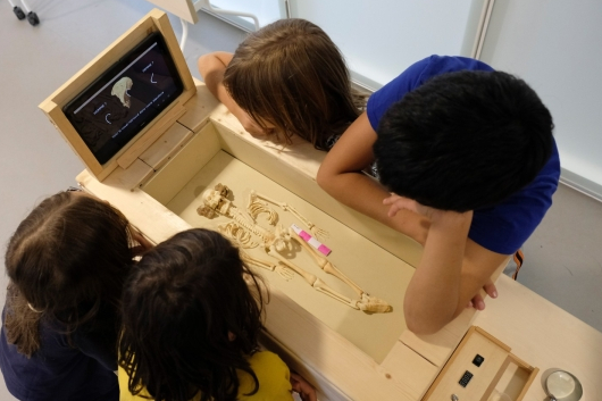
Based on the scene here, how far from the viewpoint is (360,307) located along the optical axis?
109 centimetres

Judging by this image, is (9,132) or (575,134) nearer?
(575,134)

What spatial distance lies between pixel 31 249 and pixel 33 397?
50 cm

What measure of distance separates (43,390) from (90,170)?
529 mm

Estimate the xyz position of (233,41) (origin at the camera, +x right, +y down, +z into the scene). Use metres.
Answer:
(-0.32, -0.75, 2.31)

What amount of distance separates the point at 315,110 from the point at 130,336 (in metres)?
0.62

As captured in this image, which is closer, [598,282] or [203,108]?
[203,108]

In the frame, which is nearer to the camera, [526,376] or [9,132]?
[526,376]

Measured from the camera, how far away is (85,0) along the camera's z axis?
251 centimetres

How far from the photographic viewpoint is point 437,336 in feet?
3.01

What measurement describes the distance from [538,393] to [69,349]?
0.99 m

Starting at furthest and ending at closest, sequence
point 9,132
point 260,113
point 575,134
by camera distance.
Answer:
point 9,132 → point 575,134 → point 260,113

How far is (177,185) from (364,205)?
1.76 ft

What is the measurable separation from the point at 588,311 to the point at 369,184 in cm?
102

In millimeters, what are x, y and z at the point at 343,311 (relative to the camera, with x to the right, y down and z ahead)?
(97, 254, 1102)

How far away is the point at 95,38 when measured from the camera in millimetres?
2358

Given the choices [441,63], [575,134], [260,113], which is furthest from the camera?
[575,134]

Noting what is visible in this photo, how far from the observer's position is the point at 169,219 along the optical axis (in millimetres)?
1087

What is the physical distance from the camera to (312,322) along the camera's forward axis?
3.10ft

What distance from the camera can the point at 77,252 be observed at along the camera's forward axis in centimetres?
87

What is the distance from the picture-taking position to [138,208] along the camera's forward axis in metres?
1.13

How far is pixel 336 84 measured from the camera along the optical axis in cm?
111

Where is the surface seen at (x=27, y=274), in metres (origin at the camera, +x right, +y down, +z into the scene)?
(-0.49, 0.13, 0.86)
